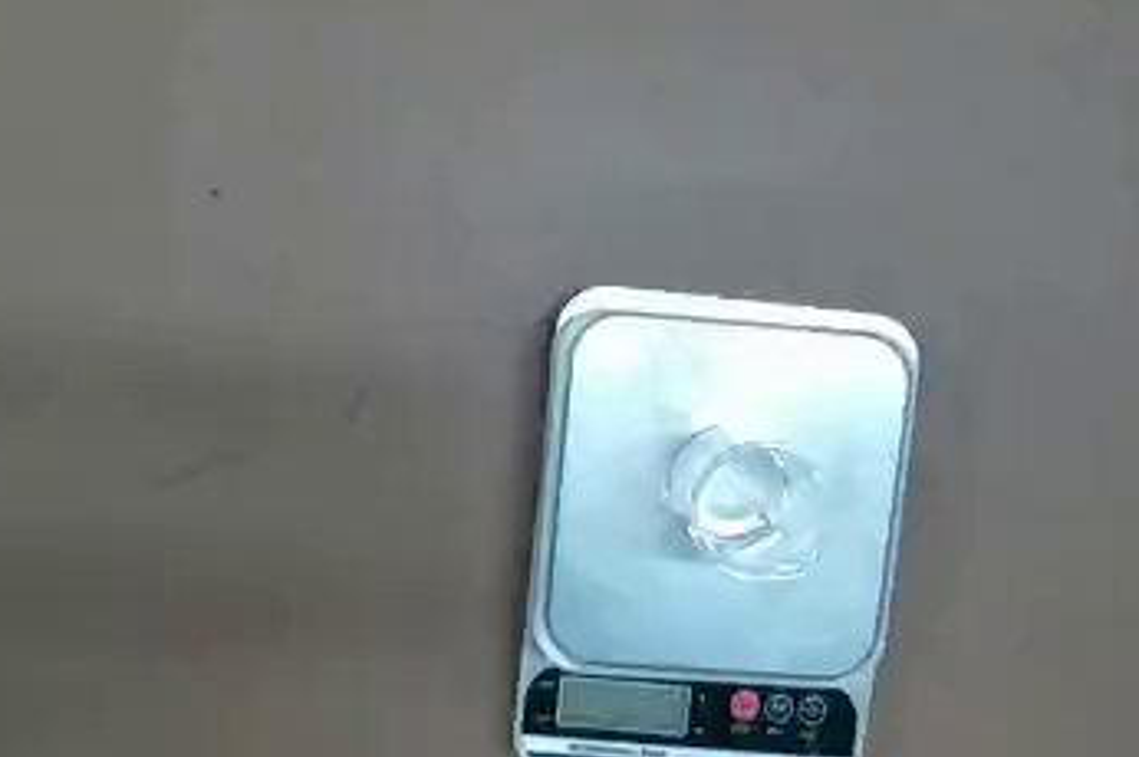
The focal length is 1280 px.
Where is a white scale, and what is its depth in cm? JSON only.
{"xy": [725, 436], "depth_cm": 49.7}
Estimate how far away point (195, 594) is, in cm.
52.2
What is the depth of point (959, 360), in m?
0.530
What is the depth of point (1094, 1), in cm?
51.3
